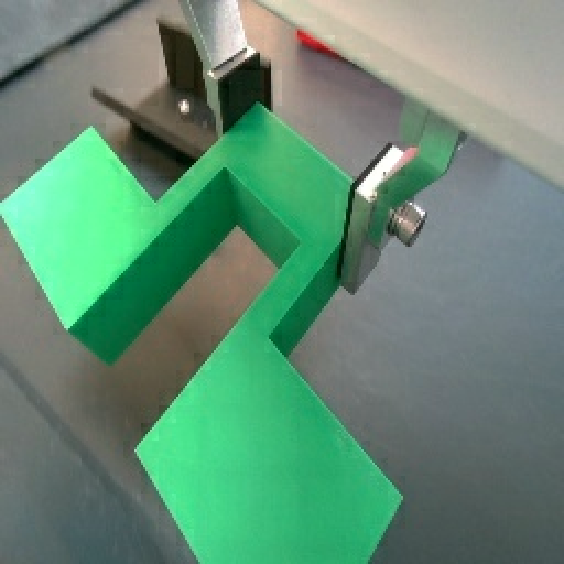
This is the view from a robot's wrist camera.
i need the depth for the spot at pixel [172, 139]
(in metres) approximately 0.245m
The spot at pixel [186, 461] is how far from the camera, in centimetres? approximately 10.6cm
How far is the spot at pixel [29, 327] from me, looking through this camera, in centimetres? approximately 21.6cm
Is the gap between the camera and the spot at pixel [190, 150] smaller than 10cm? nope
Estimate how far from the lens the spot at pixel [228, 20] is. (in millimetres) approximately 143mm
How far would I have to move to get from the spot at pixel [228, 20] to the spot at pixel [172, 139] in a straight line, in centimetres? approximately 11.5cm
